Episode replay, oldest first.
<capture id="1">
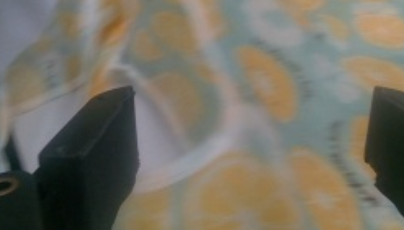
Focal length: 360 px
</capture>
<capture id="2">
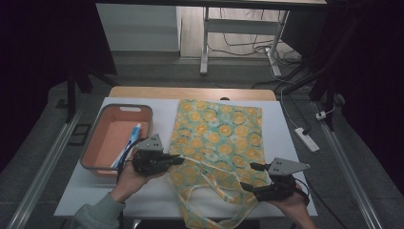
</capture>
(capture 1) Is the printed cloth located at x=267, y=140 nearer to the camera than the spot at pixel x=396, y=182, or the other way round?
spot at pixel x=396, y=182
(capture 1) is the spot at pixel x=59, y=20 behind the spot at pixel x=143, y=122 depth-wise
Yes.
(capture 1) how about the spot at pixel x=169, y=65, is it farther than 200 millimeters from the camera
Yes.
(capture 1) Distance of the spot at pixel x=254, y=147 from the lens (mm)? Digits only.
230
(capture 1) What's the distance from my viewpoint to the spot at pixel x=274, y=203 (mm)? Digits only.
204
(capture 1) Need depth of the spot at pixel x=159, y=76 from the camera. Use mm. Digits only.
271
